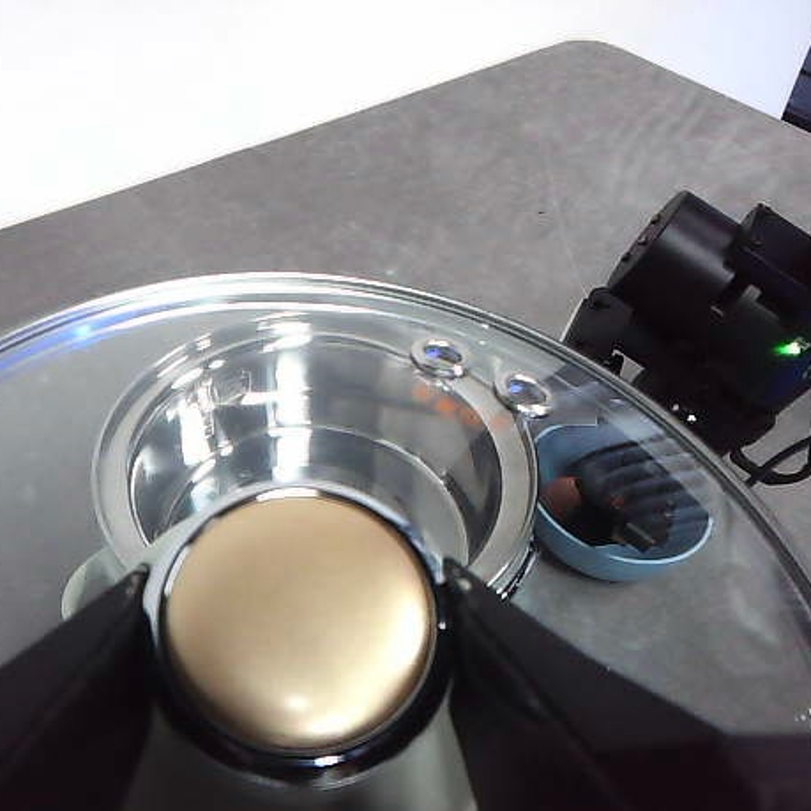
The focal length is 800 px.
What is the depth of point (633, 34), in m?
1.15
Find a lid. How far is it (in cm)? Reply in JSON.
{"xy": [416, 410], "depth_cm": 21.5}
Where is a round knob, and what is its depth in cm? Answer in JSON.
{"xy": [297, 613], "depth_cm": 10.5}
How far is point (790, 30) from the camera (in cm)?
135.1
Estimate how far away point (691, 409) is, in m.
0.43
